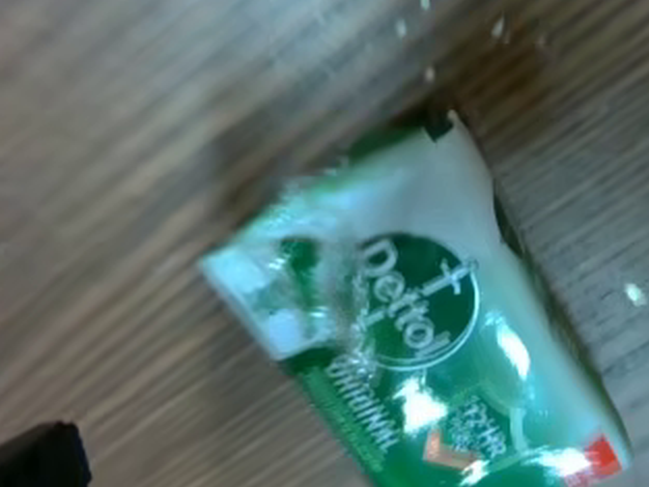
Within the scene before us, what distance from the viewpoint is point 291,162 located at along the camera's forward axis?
0.15 metres

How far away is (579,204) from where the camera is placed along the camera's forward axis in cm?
14.4

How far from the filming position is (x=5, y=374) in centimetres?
18.0

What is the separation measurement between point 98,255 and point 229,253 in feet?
0.16

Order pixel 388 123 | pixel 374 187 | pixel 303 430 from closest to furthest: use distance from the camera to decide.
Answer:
pixel 374 187, pixel 388 123, pixel 303 430

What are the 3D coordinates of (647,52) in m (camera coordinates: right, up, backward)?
(0.066, 0.039, -0.130)

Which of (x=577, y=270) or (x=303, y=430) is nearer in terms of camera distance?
(x=577, y=270)

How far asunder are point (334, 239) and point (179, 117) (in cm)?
4.9

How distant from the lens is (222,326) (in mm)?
167

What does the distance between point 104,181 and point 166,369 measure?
50mm

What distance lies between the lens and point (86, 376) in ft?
0.58

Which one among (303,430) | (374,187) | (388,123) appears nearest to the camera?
(374,187)

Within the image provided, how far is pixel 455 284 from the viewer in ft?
0.41

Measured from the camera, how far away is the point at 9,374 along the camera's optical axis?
180 mm

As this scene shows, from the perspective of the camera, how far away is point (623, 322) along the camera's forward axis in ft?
0.50

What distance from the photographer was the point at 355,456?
0.465 ft

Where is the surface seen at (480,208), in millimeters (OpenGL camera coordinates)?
(29, 6, -121)

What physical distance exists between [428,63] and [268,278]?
0.180ft

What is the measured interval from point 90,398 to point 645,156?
14.7cm

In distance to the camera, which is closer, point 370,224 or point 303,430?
point 370,224

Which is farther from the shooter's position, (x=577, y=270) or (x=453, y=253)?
(x=577, y=270)

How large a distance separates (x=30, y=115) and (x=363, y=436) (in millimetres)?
100

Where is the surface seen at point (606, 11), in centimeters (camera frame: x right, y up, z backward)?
(5.7, 4.7, -12.8)
